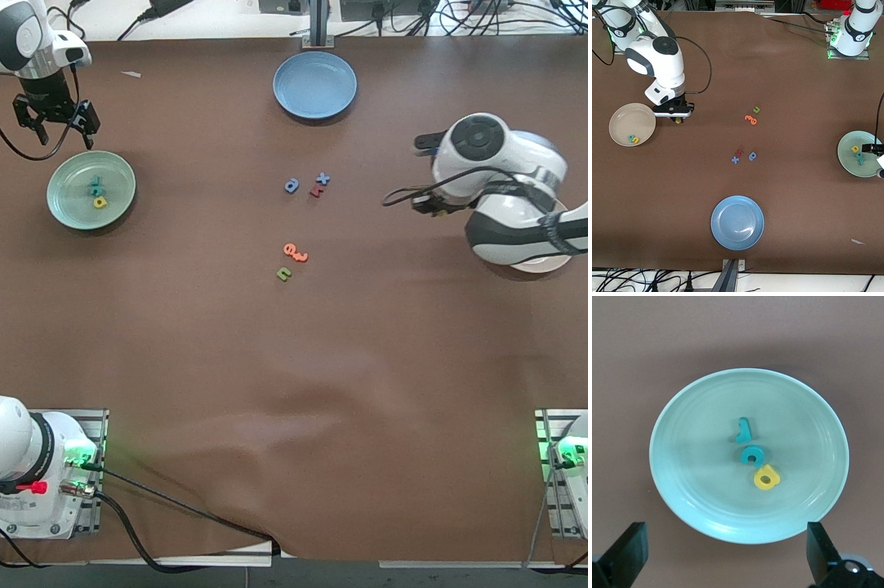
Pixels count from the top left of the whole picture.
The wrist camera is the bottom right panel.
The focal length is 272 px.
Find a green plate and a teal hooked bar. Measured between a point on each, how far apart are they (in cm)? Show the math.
Green plate: pixel (687, 464), depth ≈ 29.3 cm
Teal hooked bar: pixel (743, 431), depth ≈ 27.1 cm
Offset across the image ≈ 7.1 cm
Depth offset = 29.3 - 27.1 = 2.2 cm
Distance = √(offset across the image² + depth offset²) = √(7.1² + 2.2²) = 7.4 cm
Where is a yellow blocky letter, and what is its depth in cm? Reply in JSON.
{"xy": [766, 477], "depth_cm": 29.7}
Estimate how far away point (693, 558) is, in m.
0.35
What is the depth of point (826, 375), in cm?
25.8
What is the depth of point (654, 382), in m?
0.27
